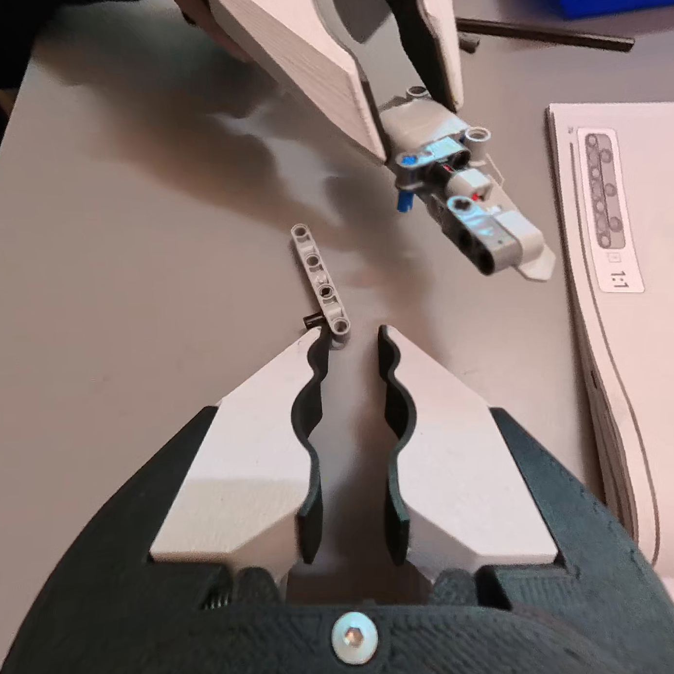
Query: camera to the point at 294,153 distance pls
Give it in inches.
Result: around 7.6 inches
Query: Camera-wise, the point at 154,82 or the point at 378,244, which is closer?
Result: the point at 378,244
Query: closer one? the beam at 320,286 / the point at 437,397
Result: the point at 437,397
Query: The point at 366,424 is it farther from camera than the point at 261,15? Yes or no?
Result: yes
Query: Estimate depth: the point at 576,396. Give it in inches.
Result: around 5.6 inches
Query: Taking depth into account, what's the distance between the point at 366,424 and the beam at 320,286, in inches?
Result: around 2.3 inches
